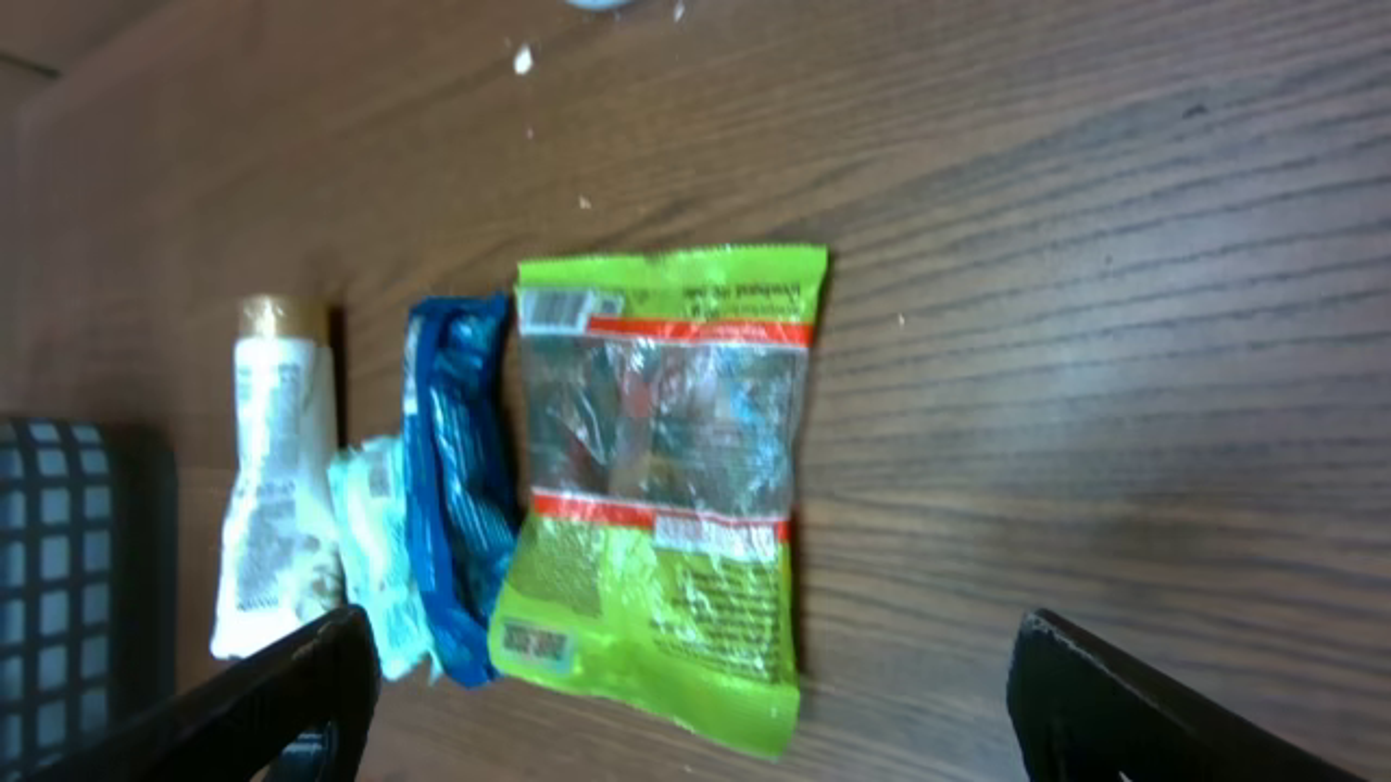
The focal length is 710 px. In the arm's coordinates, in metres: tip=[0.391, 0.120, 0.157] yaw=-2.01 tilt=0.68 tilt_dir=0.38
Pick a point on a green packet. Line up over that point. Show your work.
Green packet: pixel (644, 607)
Going straight down, the gripper lands at: (942, 498)
Gap right in the image ≈ -0.102 m
Gap up in the image ≈ -0.046 m
Image right, in the arm's axes = (cos(yaw), sin(yaw)) = (cos(-2.01), sin(-2.01)) = (-0.425, -0.905)
Image up, in the arm's axes = (-sin(yaw), cos(yaw)) = (0.905, -0.425)
Move = gap right × image right + gap up × image up = -0.102 × (-0.425, -0.905) + (-0.046) × (0.905, -0.425) = (0.002, 0.112) m
Target = tip + move = (0.391, 0.120) + (0.002, 0.112) = (0.393, 0.232) m
Length of the move = √(0.002² + 0.112²) = 0.112 m
Lined up to begin with (within 0.02 m)? 0.112 ≥ 0.02, so no
